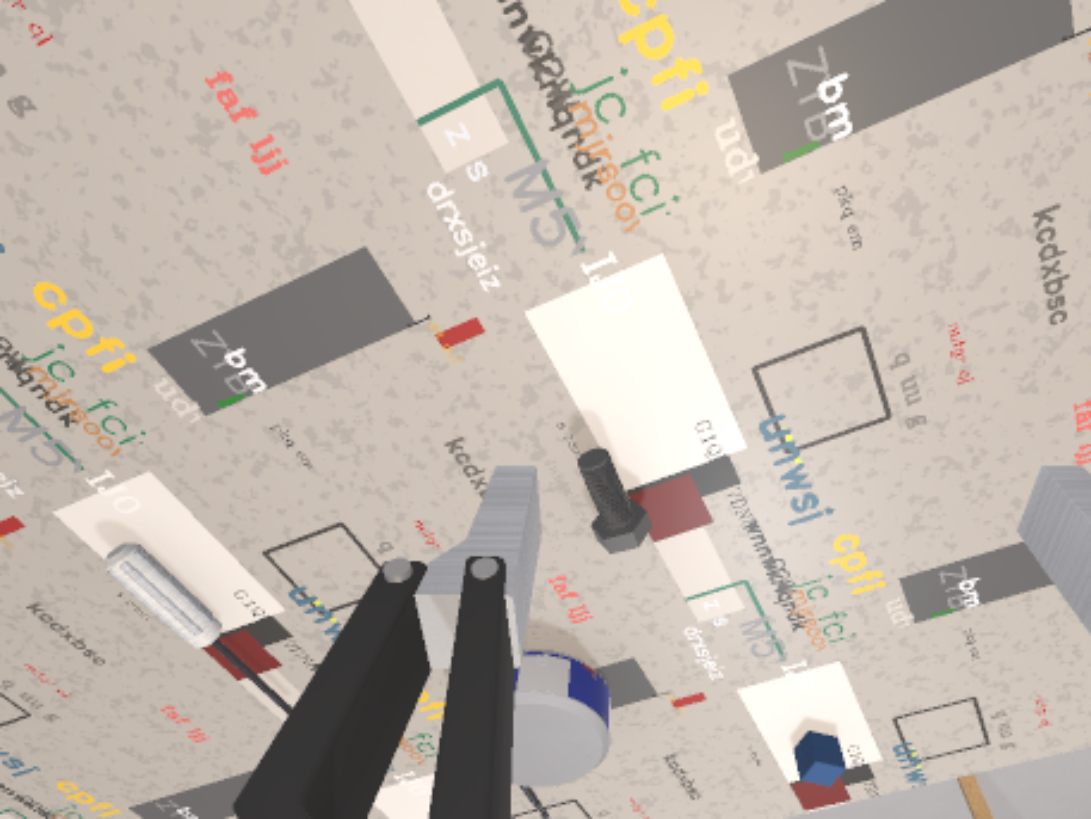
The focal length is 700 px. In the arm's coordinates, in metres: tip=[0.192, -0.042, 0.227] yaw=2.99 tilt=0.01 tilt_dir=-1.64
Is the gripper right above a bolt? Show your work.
Bolt: pixel (612, 505)
Where the gripper would land: (712, 265)
Error right in the picture: about -0.042 m
Error up in the picture: about -0.110 m
Picture right, in the arm's axes = (cos(yaw), sin(yaw)) = (cos(2.99), sin(2.99)) = (-0.989, 0.151)
Picture up, in the arm's axes = (-sin(yaw), cos(yaw)) = (-0.151, -0.989)
Move = error right * picture right + error up * picture up = -0.042 * (-0.989, 0.151) + (-0.110) * (-0.151, -0.989) = (0.058, 0.102) m
Target = tip + move = (0.192, -0.042) + (0.058, 0.102) = (0.250, 0.060) m
Distance to move = sqrt(0.058^2 + 0.102^2) = 0.117 m
Lined up (within 0.02 m)? 0.117 >= 0.02, so no
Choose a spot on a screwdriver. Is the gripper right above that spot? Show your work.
Screwdriver: pixel (175, 605)
Where the gripper would land: (712, 265)
Error right in the picture: about -0.272 m
Error up in the picture: about -0.181 m
Picture right, in the arm's axes = (cos(yaw), sin(yaw)) = (cos(2.99), sin(2.99)) = (-0.989, 0.151)
Picture up, in the arm's axes = (-sin(yaw), cos(yaw)) = (-0.151, -0.989)
Move = error right * picture right + error up * picture up = -0.272 * (-0.989, 0.151) + (-0.181) * (-0.151, -0.989) = (0.296, 0.138) m
Target = tip + move = (0.192, -0.042) + (0.296, 0.138) = (0.488, 0.096) m
Distance to move = sqrt(0.296^2 + 0.138^2) = 0.327 m
Lined up (within 0.02 m)? 0.327 >= 0.02, so no
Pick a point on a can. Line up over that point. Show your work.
Can: pixel (557, 719)
Where the gripper would land: (712, 265)
Error right in the picture: about -0.073 m
Error up in the picture: about -0.246 m
Picture right, in the arm's axes = (cos(yaw), sin(yaw)) = (cos(2.99), sin(2.99)) = (-0.989, 0.151)
Picture up, in the arm's axes = (-sin(yaw), cos(yaw)) = (-0.151, -0.989)
Move = error right * picture right + error up * picture up = -0.073 * (-0.989, 0.151) + (-0.246) * (-0.151, -0.989) = (0.109, 0.232) m
Target = tip + move = (0.192, -0.042) + (0.109, 0.232) = (0.301, 0.190) m
Distance to move = sqrt(0.109^2 + 0.232^2) = 0.256 m
Lined up to begin with (within 0.02 m)? 0.256 >= 0.02, so no
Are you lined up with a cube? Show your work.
Cube: pixel (820, 758)
Where the gripper would land: (712, 265)
Error right in the picture: about 0.082 m
Error up in the picture: about -0.307 m
Picture right, in the arm's axes = (cos(yaw), sin(yaw)) = (cos(2.99), sin(2.99)) = (-0.989, 0.151)
Picture up, in the arm's axes = (-sin(yaw), cos(yaw)) = (-0.151, -0.989)
Move = error right * picture right + error up * picture up = 0.082 * (-0.989, 0.151) + (-0.307) * (-0.151, -0.989) = (-0.035, 0.316) m
Target = tip + move = (0.192, -0.042) + (-0.035, 0.316) = (0.157, 0.274) m
Distance to move = sqrt((-0.035)^2 + 0.316^2) = 0.318 m
Lined up (within 0.02 m)? 0.318 >= 0.02, so no
